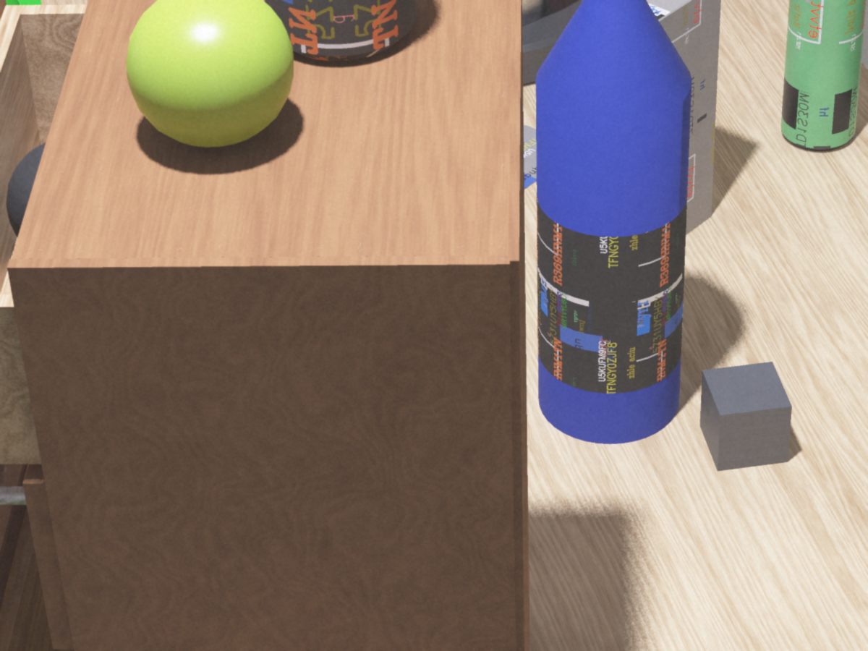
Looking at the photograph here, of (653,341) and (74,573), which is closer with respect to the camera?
(74,573)

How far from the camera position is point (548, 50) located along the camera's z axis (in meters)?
1.767

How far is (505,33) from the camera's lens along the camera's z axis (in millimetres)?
1009

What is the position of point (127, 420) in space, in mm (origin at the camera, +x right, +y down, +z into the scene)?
(-120, 37, 928)

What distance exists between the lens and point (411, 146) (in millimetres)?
942

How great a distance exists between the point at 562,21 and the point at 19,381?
92.6 centimetres

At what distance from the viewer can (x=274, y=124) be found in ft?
3.142

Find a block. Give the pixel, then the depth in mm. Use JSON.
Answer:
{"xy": [745, 416], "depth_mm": 1402}

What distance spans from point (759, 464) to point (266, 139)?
568 millimetres

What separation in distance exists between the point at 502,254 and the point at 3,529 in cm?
33.2

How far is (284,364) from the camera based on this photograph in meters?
0.908

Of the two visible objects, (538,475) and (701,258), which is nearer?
(538,475)

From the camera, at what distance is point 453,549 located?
964 millimetres

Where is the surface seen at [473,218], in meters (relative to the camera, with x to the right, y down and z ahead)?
(0.015, -0.040, 0.900)

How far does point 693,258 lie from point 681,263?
20.2 centimetres

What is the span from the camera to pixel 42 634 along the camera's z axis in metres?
1.129

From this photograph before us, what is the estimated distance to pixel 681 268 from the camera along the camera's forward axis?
1401 mm

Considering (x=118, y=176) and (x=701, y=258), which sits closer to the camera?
(x=118, y=176)
